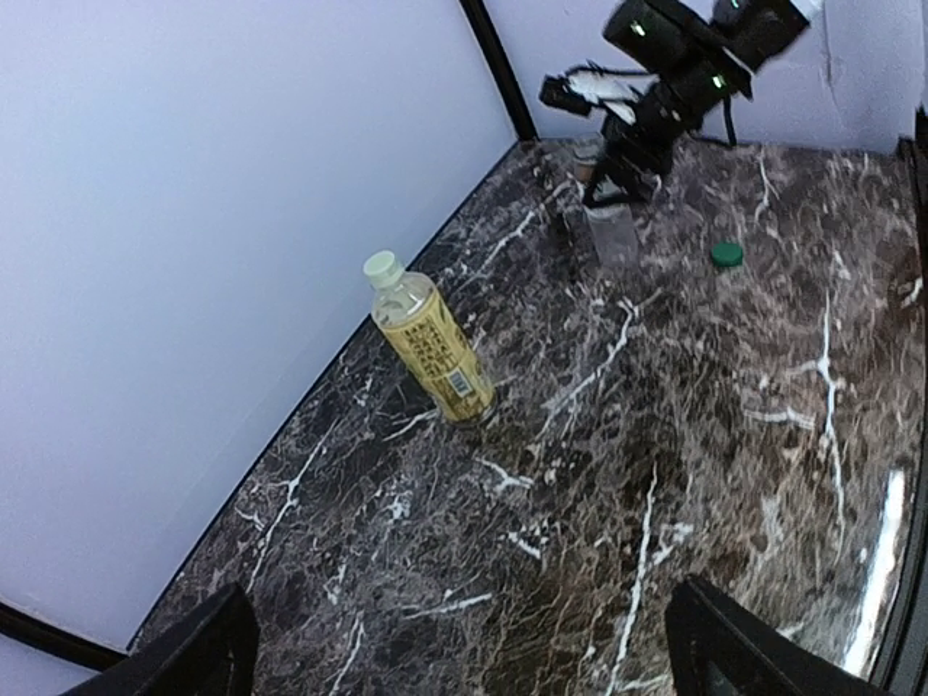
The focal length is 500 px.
| the bottle at pixel (411, 312)_width | 5.7 centimetres |
| the green screw cap range from camera | 51.9 centimetres |
| straight-line distance the green screw cap at pixel (727, 253) to the bottle at pixel (411, 312) | 38.2 centimetres |
